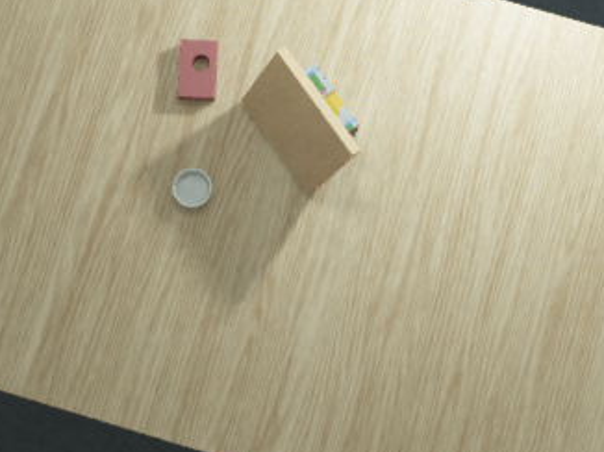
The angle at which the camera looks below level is 86°.
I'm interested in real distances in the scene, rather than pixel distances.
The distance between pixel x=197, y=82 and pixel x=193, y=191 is 154mm.
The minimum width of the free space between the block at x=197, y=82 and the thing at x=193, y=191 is 100mm.
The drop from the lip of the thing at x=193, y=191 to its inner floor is 14mm.
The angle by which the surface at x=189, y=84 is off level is 0°.
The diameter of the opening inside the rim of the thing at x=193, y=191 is 49mm.
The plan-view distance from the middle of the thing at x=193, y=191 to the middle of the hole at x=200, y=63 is 176mm.
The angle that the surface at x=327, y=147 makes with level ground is 57°.
